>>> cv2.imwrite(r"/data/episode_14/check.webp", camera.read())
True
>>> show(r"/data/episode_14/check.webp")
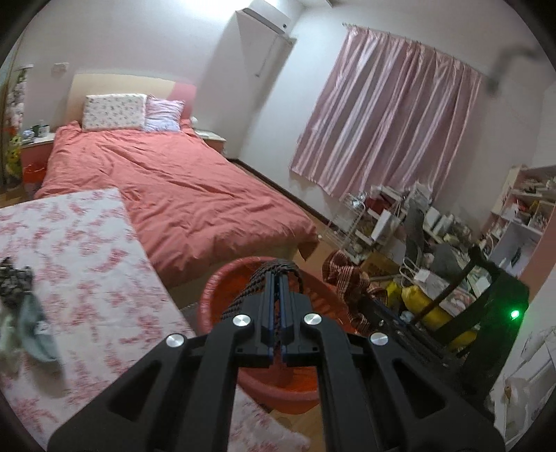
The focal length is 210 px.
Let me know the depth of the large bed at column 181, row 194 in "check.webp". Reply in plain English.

97 centimetres or so.

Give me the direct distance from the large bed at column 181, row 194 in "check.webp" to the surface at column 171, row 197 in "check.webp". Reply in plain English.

Somewhere around 7 centimetres.

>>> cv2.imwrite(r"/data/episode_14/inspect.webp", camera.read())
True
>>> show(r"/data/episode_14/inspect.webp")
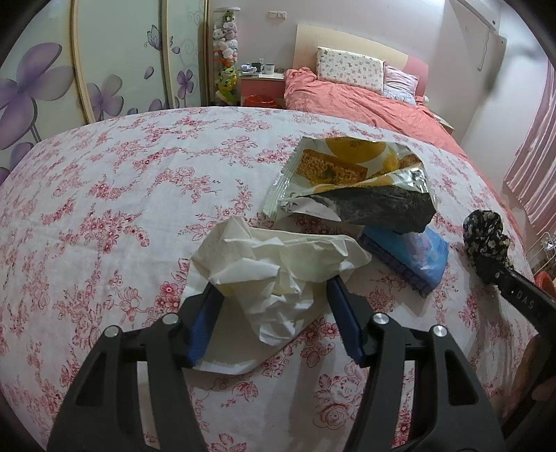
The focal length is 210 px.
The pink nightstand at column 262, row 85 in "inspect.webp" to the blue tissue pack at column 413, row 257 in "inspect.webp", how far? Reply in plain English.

It's about 190 centimetres.

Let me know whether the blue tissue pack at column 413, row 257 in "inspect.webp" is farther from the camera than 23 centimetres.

nope

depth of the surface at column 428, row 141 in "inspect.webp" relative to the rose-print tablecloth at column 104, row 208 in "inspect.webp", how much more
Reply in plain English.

About 88 centimetres further away.

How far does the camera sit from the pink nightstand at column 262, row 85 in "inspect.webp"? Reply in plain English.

Roughly 155 centimetres.

